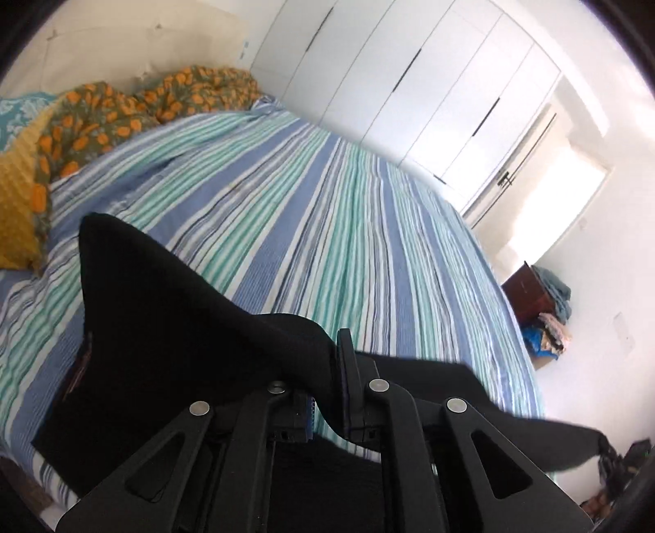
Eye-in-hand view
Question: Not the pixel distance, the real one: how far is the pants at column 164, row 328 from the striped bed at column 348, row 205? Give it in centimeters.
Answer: Roughly 73.0 cm in a straight line.

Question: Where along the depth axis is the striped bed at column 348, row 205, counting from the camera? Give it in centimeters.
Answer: Looks like 79.5 cm.

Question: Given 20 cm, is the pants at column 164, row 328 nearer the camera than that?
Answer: yes

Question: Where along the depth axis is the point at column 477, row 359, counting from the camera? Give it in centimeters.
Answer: 57.5 cm or so.

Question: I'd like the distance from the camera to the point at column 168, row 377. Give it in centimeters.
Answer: Roughly 13.2 cm.

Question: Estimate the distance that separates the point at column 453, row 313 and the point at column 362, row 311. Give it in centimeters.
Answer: I'd say 33.8 cm.

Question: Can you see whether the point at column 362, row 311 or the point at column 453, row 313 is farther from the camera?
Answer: The point at column 453, row 313 is farther.

